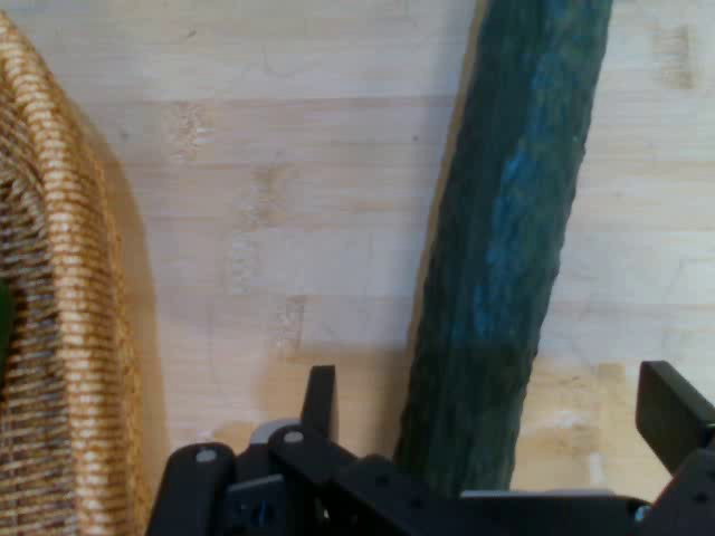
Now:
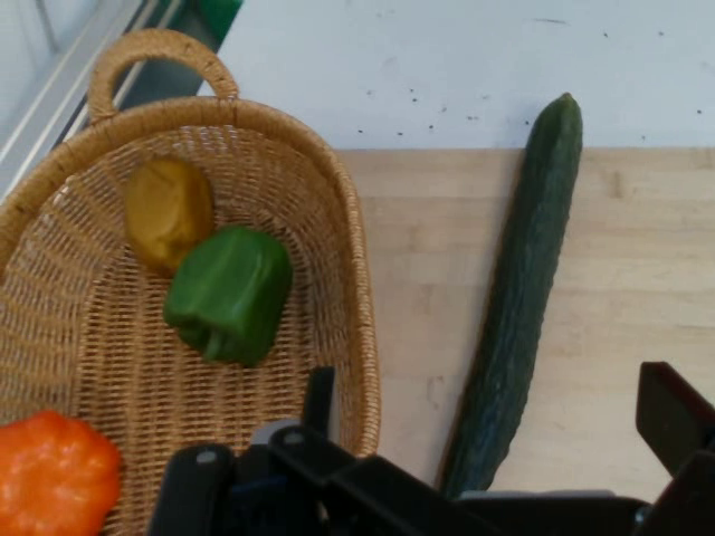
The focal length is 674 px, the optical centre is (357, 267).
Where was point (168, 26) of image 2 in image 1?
out of view
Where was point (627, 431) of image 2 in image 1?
out of view
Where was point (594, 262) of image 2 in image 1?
[632, 242]
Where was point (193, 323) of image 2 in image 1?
out of view
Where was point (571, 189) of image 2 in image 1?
[591, 88]
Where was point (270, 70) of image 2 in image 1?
out of view
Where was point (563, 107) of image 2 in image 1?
out of view
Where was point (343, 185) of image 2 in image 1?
[35, 140]
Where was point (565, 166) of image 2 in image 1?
[581, 37]
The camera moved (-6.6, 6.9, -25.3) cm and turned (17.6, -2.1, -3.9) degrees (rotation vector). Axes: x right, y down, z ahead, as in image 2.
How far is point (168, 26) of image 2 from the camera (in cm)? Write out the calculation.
In image 1: out of view, so can't triangulate
Depth by eye ≈ 77.5 cm
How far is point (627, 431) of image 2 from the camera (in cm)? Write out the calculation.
In image 1: out of view, so can't triangulate
Depth by eye ≈ 41.1 cm
